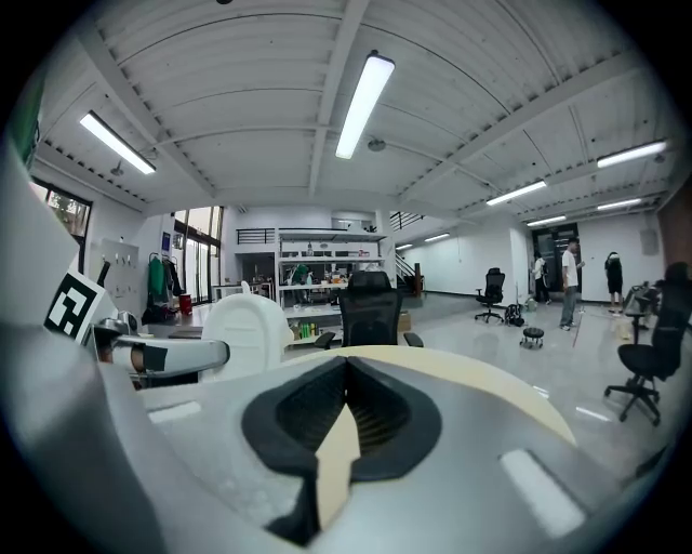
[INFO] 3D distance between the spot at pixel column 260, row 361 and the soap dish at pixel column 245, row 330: 0.04 m
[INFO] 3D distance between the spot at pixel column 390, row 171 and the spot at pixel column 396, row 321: 2.48 m
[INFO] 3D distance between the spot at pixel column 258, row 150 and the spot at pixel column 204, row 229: 5.33 m
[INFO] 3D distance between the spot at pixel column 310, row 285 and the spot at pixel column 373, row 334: 1.45 m
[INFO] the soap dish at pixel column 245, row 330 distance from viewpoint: 0.15 m
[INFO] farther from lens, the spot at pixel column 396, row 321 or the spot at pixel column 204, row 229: the spot at pixel column 204, row 229
